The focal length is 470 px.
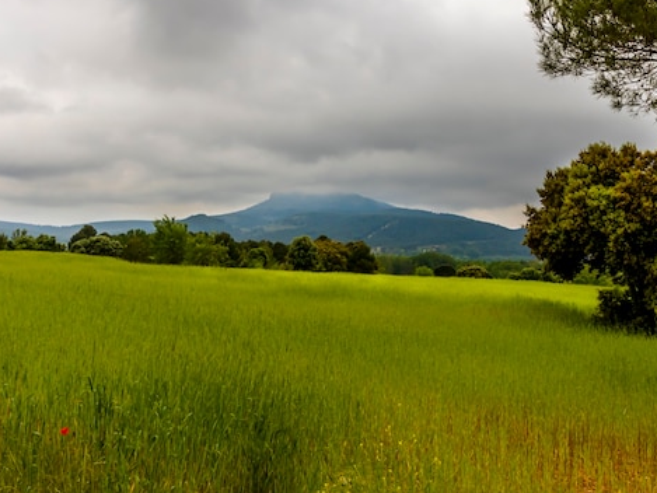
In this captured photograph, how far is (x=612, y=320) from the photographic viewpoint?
1645cm

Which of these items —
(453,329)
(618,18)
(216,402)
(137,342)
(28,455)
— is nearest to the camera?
(28,455)

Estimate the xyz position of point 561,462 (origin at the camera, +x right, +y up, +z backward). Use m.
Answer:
(2.44, -2.27, -4.82)

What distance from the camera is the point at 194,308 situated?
1386 cm

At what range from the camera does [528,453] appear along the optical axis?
526cm

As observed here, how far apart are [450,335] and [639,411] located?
5558mm

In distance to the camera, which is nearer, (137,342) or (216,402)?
(216,402)

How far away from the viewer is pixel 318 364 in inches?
316

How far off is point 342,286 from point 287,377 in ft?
62.8

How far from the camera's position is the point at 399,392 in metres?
6.86

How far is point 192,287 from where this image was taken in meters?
21.0

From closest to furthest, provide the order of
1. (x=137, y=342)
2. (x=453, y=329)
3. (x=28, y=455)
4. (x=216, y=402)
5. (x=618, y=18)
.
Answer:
(x=28, y=455)
(x=216, y=402)
(x=618, y=18)
(x=137, y=342)
(x=453, y=329)

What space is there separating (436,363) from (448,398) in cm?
208

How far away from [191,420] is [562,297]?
28.0m

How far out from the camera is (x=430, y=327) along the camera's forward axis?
533 inches

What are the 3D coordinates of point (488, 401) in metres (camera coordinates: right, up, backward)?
(2.38, -2.30, -6.86)

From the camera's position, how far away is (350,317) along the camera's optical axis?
14599 millimetres

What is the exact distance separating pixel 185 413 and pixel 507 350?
8.07 metres

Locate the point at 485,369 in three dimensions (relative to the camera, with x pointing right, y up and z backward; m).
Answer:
(2.93, -2.29, -8.61)

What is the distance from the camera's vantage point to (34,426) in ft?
14.4

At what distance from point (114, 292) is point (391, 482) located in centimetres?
1466

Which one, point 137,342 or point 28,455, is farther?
point 137,342

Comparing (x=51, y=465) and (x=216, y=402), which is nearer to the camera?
(x=51, y=465)
